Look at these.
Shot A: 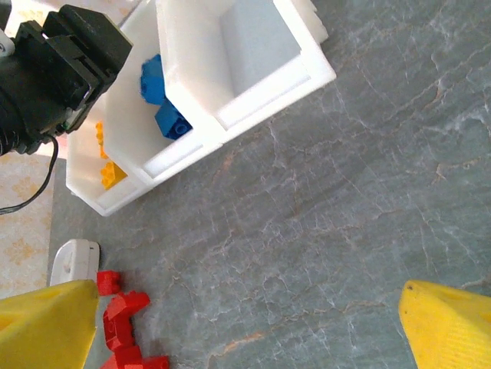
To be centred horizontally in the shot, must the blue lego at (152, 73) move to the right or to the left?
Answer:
right
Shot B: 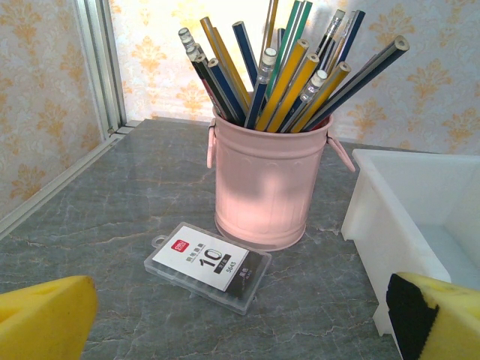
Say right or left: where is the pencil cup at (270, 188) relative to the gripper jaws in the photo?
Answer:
right
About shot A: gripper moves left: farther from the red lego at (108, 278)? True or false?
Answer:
false
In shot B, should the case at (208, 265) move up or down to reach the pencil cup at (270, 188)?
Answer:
up
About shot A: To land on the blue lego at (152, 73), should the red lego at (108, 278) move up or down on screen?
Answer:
up
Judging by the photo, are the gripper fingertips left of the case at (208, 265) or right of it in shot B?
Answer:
right
